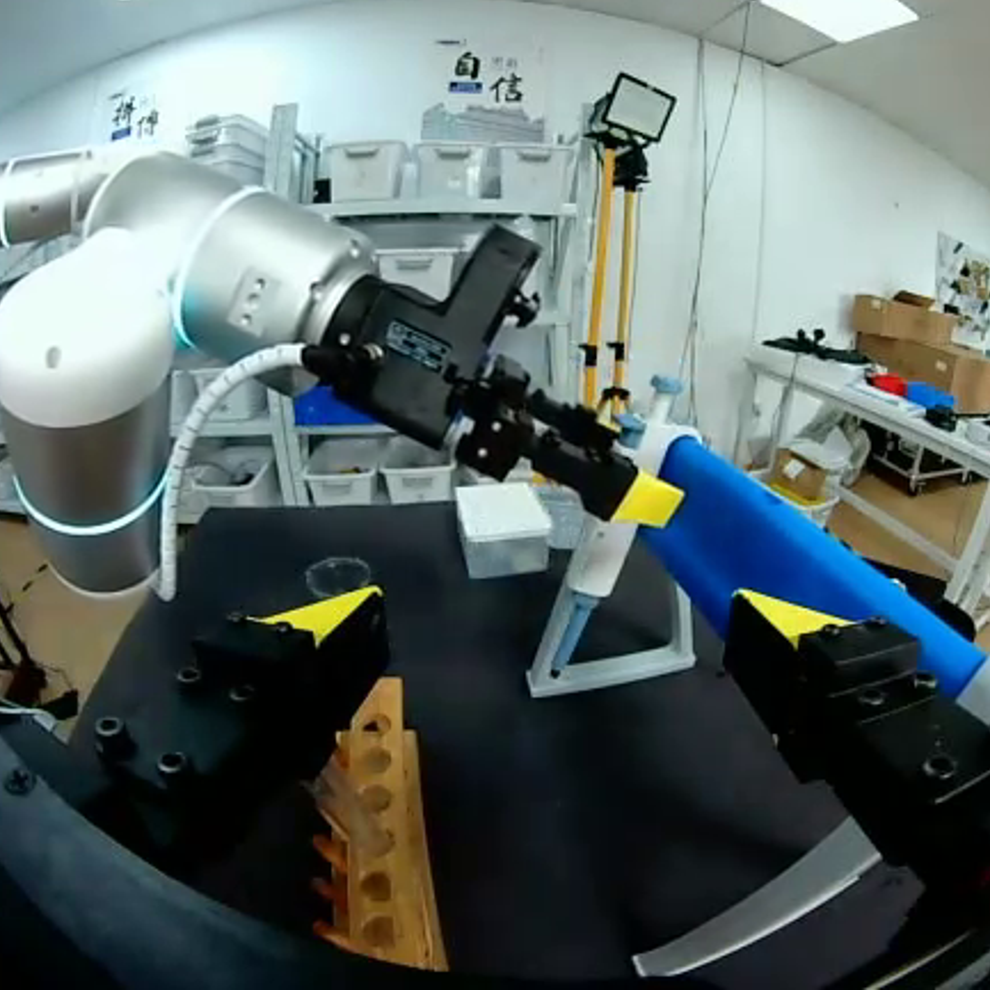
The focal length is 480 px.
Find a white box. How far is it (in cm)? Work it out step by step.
Location: (501, 522)
Endpoints: (461, 533), (550, 525)
Size in the image = √((550 - 461)² + (533 - 525)²) = 89 px
Real size ≈ 10.6 cm
Depth = focal length · real size / size in the image = 480 · 10.6 / 89 = 57.2 cm
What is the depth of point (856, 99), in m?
2.307
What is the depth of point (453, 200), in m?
1.594
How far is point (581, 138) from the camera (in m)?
1.595
